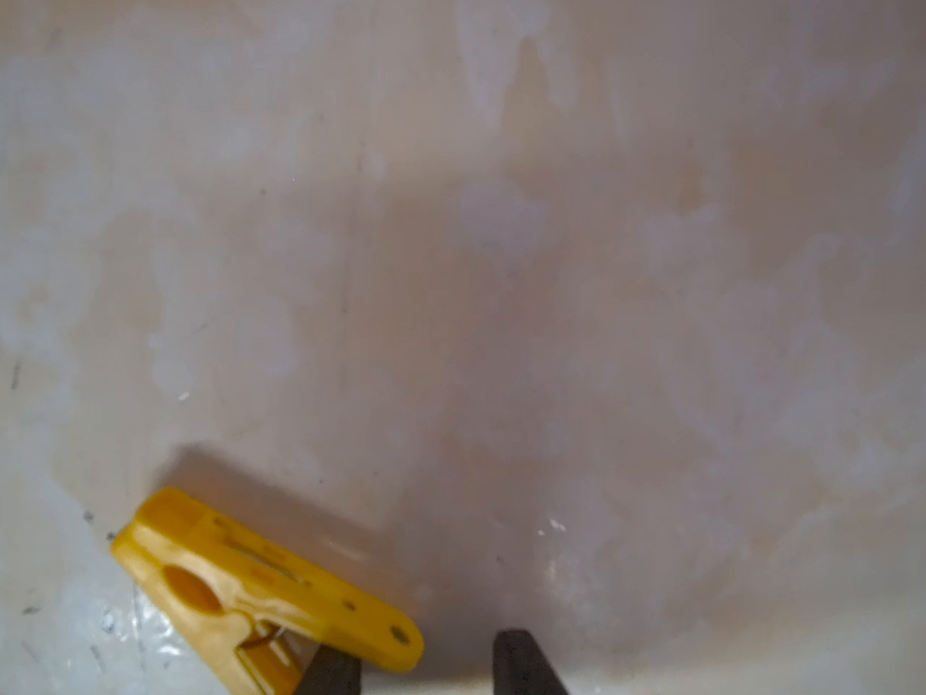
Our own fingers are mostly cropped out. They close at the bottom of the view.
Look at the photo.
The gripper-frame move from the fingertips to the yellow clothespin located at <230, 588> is 3.7 centimetres to the left, 2.4 centimetres up and 0.1 centimetres back.
